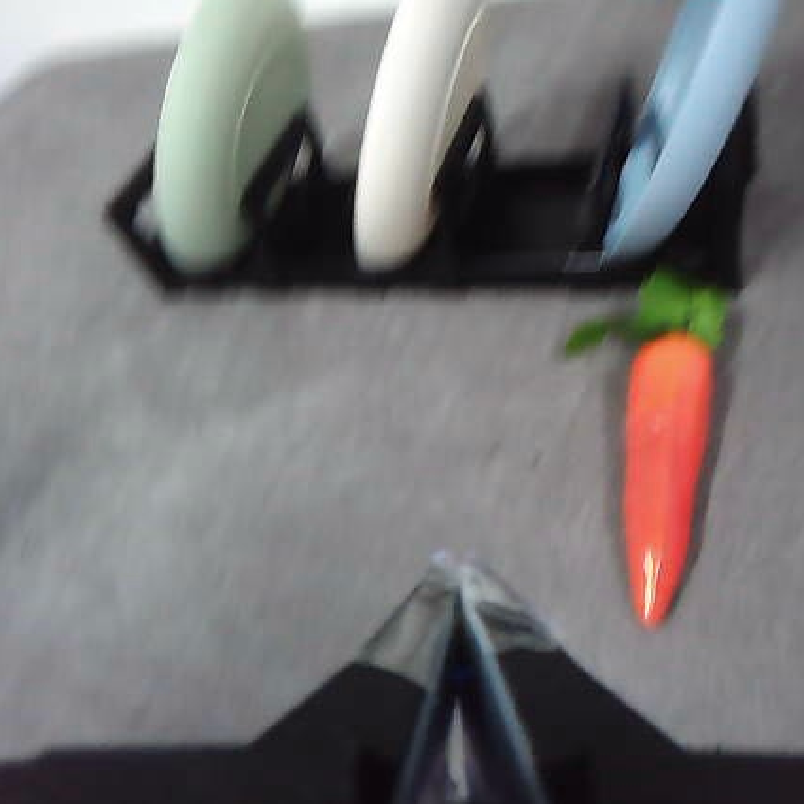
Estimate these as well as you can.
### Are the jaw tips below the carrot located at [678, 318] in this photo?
yes

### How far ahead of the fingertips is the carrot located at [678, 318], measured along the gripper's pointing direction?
302 millimetres

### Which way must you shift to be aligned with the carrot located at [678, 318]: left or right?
right

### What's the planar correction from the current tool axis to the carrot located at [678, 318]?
right by 110 millimetres and down by 35 millimetres

